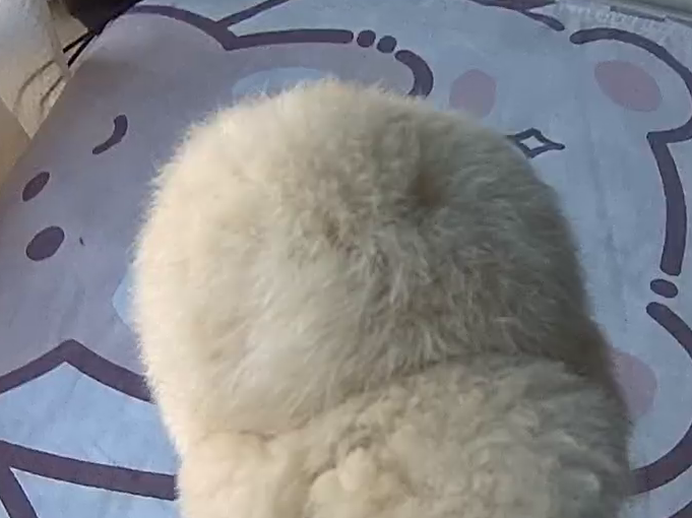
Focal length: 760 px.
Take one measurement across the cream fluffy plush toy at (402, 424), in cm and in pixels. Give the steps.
Real size: about 6.6 cm
Opposite edges: (179, 478), (610, 375)
Size in pixels = sqrt((610 - 179)^2 + (478 - 375)^2) = 443 px
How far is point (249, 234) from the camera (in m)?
0.103
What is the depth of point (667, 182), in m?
0.416
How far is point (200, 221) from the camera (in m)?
0.106
